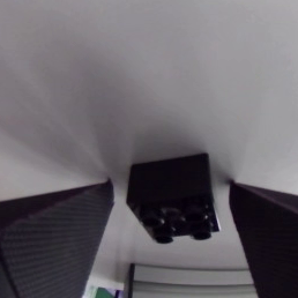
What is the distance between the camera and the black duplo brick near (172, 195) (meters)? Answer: 0.090 m
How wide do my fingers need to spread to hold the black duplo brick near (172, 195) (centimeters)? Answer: 2.9 cm
